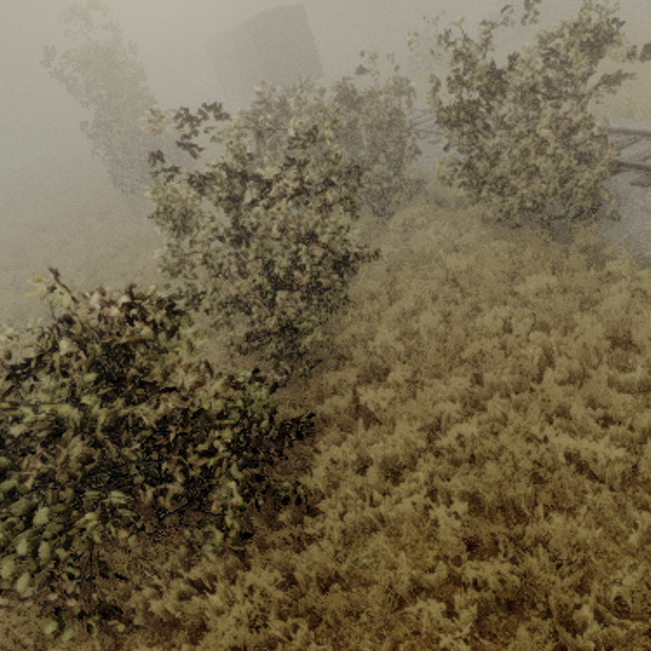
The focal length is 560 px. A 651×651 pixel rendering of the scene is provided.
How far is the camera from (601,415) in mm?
6292

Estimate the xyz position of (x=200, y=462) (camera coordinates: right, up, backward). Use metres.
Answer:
(-1.12, -1.28, -5.21)

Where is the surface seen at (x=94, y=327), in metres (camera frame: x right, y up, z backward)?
(-2.38, -0.04, -6.11)

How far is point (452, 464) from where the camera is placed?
22.5ft

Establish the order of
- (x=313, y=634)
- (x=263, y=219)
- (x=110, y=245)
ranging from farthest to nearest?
(x=110, y=245), (x=263, y=219), (x=313, y=634)

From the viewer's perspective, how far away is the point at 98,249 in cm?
2030

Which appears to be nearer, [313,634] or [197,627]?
[313,634]

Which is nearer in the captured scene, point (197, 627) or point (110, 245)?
point (197, 627)

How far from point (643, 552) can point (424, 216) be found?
959 cm

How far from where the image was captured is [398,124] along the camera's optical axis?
13.4 metres

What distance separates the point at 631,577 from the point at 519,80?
736 centimetres

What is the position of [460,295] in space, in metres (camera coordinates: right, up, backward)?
(2.57, 0.54, -10.21)

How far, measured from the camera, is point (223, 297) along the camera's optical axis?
8.43 metres

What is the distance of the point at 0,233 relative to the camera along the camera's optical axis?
2828 centimetres

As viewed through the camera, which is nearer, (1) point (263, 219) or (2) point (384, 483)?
(2) point (384, 483)

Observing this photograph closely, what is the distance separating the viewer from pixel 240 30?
108 ft

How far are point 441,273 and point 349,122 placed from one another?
4249 millimetres

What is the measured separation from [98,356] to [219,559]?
104 inches

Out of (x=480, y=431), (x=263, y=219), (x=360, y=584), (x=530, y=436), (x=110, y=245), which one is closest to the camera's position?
(x=360, y=584)

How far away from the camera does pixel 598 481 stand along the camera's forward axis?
5.87m

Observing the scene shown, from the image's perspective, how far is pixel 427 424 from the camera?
7.26 meters
